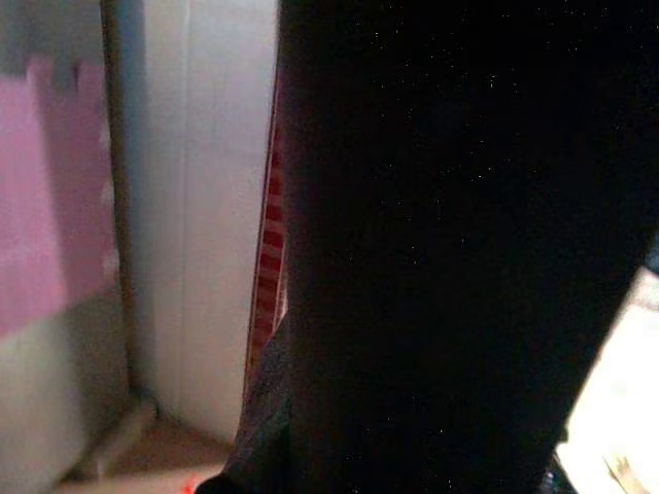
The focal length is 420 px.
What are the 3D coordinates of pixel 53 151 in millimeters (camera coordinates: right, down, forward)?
(-427, -136, 642)

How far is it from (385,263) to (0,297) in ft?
2.44

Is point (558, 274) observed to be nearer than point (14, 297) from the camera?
Yes

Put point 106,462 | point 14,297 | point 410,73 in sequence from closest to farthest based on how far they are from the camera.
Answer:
point 410,73 < point 14,297 < point 106,462

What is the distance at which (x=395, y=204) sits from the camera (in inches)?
2.53

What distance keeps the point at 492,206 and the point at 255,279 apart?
0.81 metres

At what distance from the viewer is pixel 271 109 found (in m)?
0.72

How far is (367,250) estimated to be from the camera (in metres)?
0.07

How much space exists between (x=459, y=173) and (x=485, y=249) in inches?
0.49

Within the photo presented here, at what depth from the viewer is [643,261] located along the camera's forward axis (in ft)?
0.21

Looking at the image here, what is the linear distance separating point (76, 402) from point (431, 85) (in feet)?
3.29

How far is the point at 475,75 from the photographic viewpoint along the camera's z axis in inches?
2.40

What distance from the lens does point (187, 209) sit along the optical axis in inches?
34.08

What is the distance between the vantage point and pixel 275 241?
2.621 feet

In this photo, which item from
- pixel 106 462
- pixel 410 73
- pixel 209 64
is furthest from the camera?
pixel 106 462

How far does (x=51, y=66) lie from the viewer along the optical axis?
0.61 metres

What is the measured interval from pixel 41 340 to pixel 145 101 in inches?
18.67

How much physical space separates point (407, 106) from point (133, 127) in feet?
2.98

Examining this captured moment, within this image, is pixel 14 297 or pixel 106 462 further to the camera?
pixel 106 462

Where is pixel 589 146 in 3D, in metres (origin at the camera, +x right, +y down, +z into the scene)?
(0.038, -0.014, 0.061)

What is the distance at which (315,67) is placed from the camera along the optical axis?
62mm

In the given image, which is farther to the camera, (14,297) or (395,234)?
(14,297)

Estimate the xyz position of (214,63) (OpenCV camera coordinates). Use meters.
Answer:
(-0.204, -0.312, 0.736)
